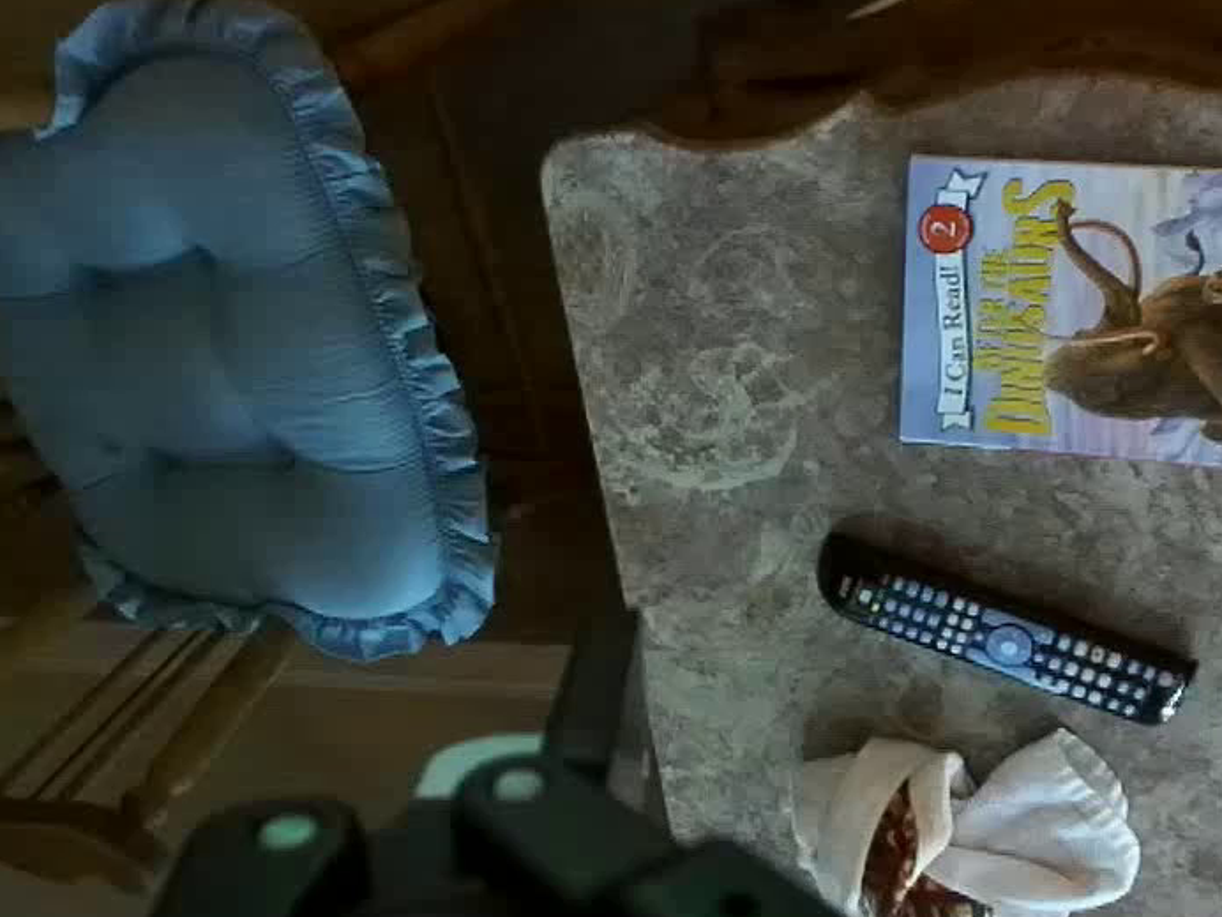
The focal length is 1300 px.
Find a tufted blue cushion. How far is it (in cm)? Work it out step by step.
Position in the image: (184, 368)
Edges: (85, 18), (347, 658)
Size in pixels = √((347 - 85)² + (658 - 18)²) = 692 px
True size ≈ 49.2 cm
Depth = focal length × true size / size in pixels = 1300 × 49.2 / 692 = 92.4 cm
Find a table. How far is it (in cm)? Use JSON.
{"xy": [728, 315], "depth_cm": 68.0}
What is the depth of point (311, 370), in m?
0.89
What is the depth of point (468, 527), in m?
0.95
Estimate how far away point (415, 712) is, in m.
1.46
